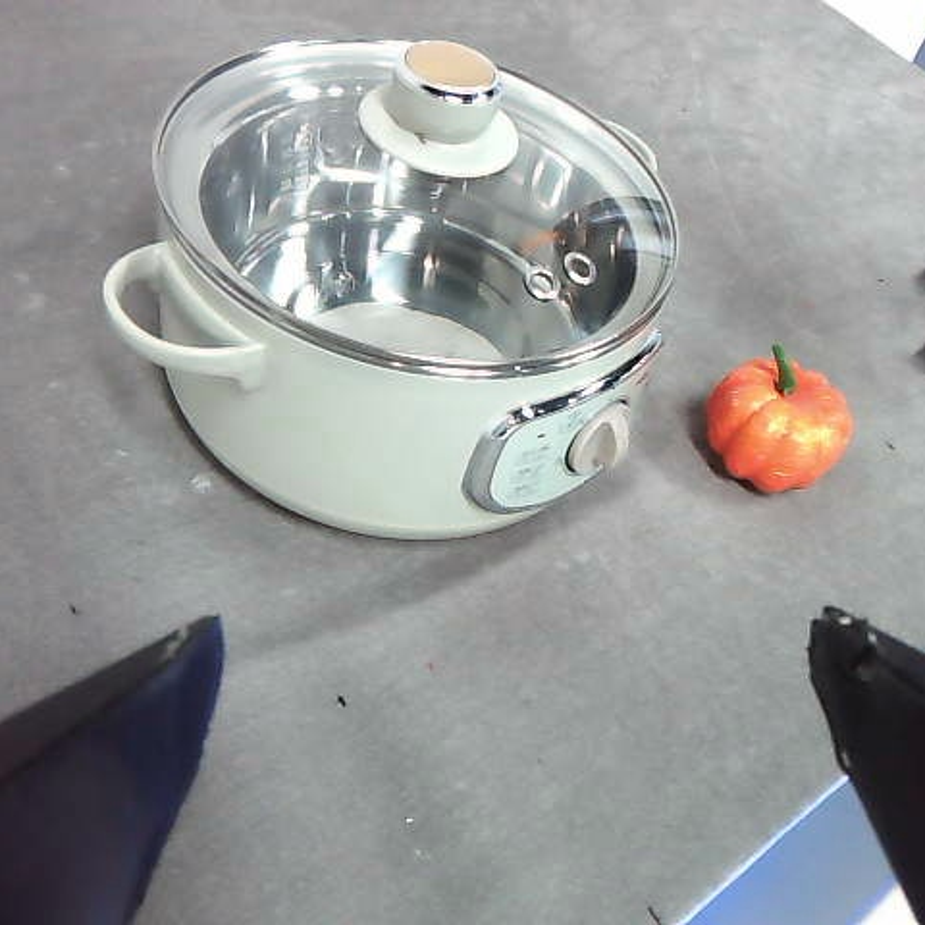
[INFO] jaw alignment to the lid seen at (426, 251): left: 5.5 cm; up: 0.9 cm
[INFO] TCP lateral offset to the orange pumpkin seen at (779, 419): right: 14.6 cm
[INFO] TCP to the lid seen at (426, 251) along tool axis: 40.7 cm
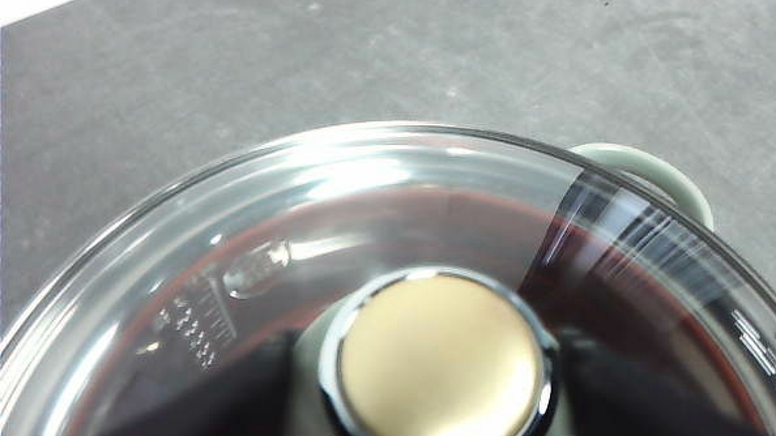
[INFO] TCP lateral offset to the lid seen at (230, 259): left: 7.0 cm
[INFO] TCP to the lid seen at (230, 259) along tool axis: 7.8 cm
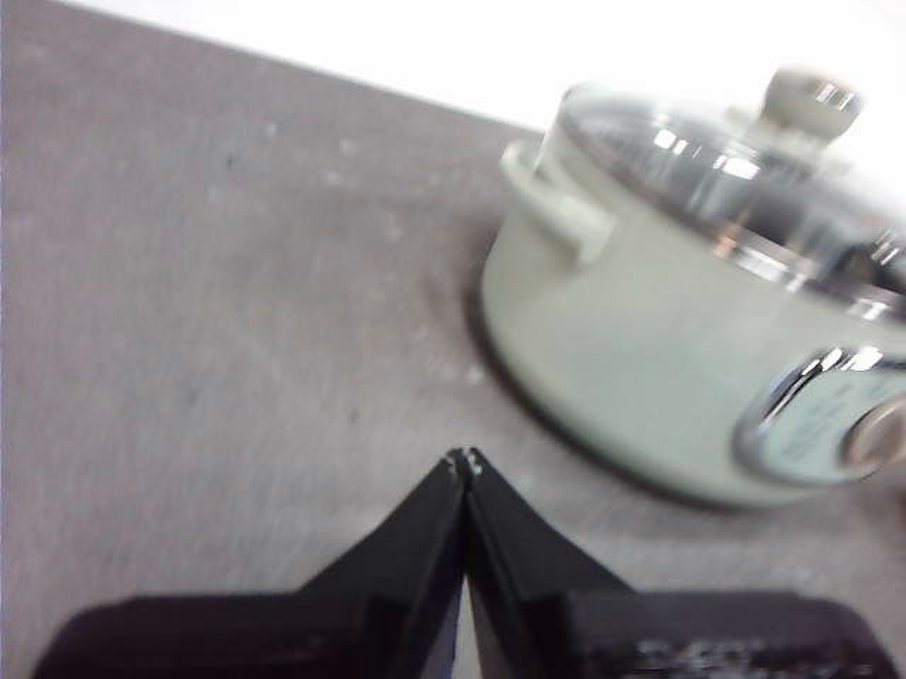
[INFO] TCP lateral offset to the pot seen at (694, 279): right: 9.7 cm
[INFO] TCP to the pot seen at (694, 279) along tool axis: 14.9 cm
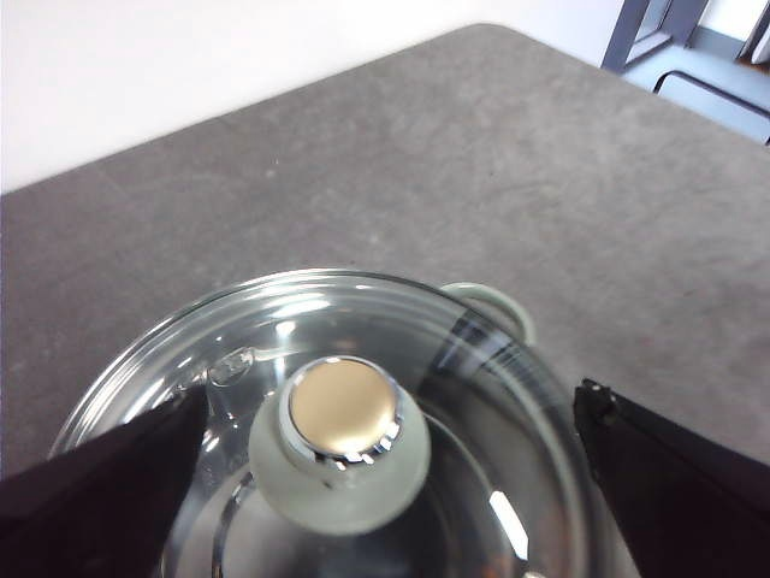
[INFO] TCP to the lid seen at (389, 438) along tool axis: 5.7 cm
